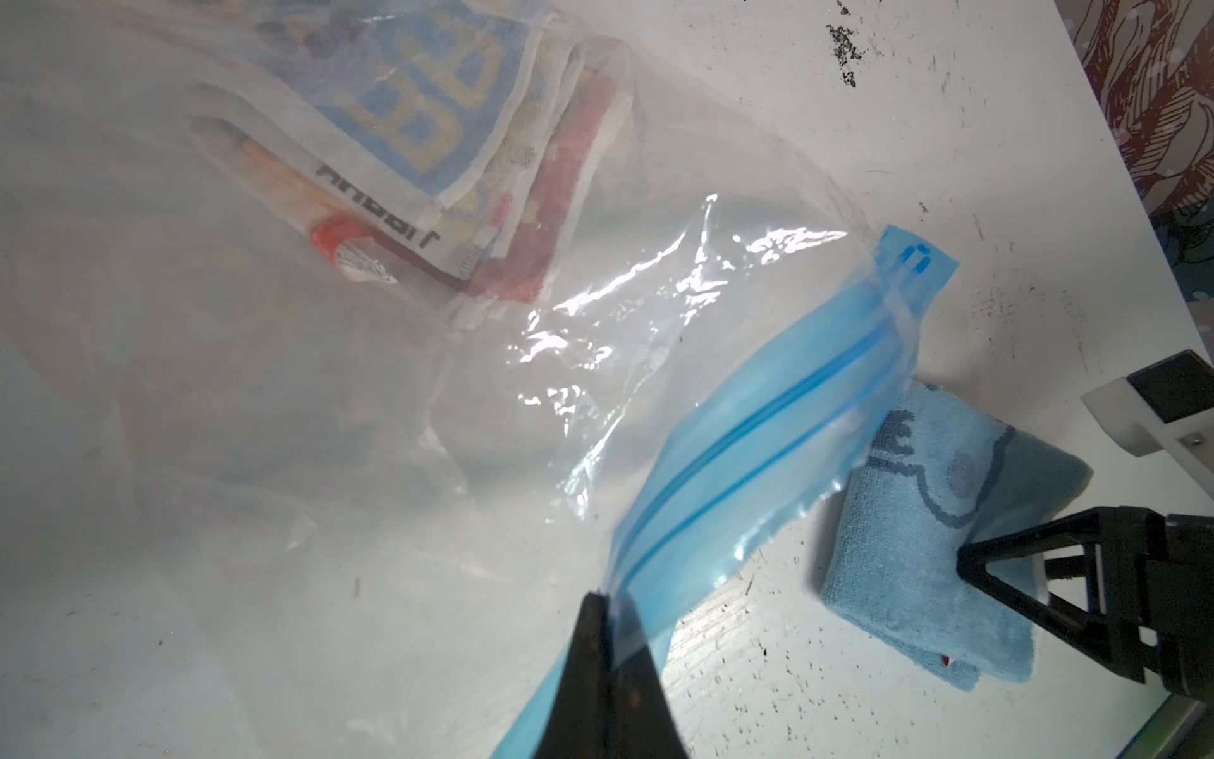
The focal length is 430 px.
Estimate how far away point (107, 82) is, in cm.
18.3
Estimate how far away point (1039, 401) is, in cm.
31.1
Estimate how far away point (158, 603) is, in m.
0.162
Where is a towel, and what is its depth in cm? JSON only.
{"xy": [958, 481], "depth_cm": 25.8}
